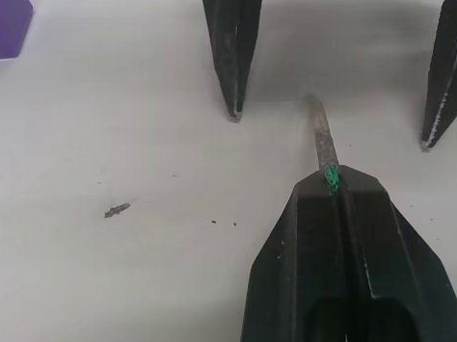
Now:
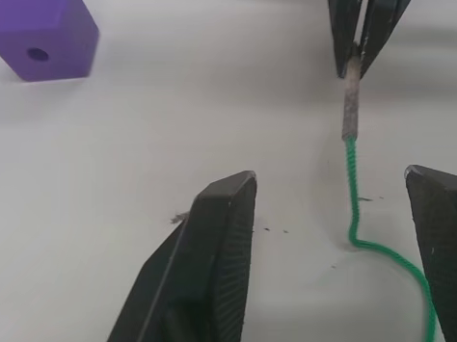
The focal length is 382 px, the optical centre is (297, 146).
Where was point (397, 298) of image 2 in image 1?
hidden
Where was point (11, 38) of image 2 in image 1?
out of view
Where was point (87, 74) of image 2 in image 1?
[16, 55]
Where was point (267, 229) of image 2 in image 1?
[214, 222]
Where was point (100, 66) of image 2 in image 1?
[32, 47]
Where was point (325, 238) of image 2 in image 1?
hidden
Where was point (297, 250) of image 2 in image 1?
[244, 246]
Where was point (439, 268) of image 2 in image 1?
on the gripper
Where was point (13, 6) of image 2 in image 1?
out of view
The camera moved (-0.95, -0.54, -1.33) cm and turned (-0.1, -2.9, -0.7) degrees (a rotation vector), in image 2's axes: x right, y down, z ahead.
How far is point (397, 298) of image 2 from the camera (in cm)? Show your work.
In image 1: hidden, so can't triangulate
Estimated depth ≈ 11.2 cm
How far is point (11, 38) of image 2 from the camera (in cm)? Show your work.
In image 1: out of view, so can't triangulate
Estimated depth ≈ 13.9 cm
